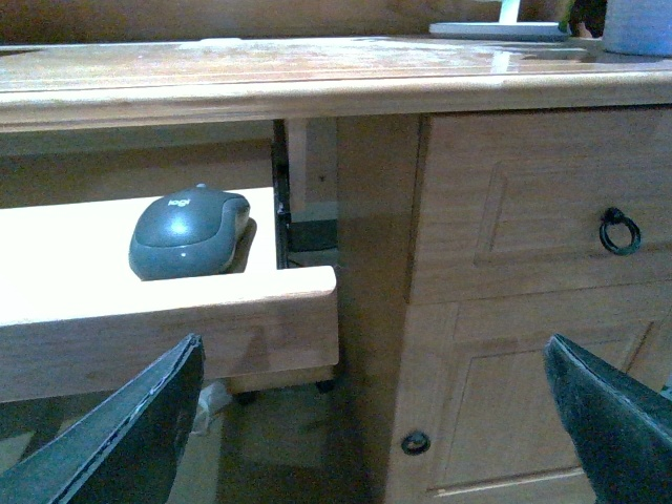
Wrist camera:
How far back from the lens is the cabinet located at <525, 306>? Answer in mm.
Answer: Approx. 468mm.
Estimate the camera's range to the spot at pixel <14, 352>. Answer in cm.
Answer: Approx. 17.1cm.
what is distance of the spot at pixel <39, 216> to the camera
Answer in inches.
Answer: Approx. 10.7in.
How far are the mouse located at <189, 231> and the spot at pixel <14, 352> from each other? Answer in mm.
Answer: Approx. 88mm.
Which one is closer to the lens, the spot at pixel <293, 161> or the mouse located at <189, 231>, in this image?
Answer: The mouse located at <189, 231>.
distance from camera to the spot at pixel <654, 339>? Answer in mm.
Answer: Approx. 542mm.
